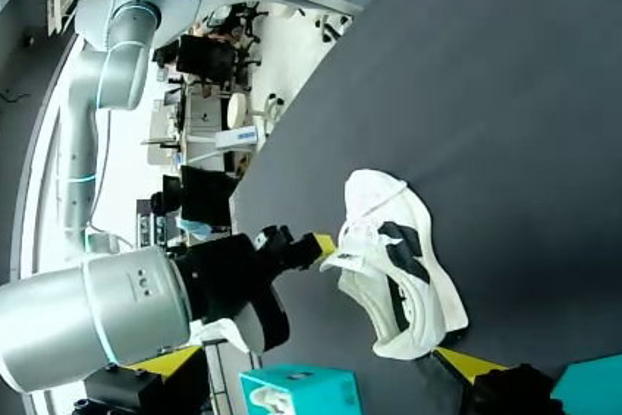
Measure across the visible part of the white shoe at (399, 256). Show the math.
Real size ≈ 13.6 cm
Opposite edges: (345, 291), (430, 237)
Apparent size = √((430 − 345)² + (291 − 237)²) = 101 px
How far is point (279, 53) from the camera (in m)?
2.647
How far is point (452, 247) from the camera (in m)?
0.379
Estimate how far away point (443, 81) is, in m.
0.366
